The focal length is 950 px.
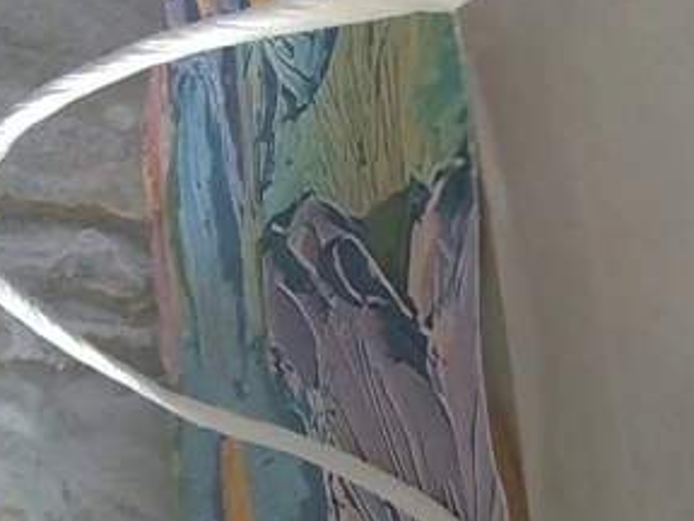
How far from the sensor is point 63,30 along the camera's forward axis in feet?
1.219

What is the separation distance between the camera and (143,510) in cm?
34.7

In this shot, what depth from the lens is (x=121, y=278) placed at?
360mm

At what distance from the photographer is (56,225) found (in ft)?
1.178

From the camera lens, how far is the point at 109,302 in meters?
0.357

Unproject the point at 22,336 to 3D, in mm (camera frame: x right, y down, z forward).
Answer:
(-113, 27, 351)

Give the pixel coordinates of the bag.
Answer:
(348, 211)

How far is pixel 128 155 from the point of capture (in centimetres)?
36.7

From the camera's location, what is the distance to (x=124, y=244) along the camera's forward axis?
362mm

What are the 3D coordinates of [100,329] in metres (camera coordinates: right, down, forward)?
(-0.087, 0.025, 0.355)

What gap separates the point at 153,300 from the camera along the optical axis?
1.180 ft
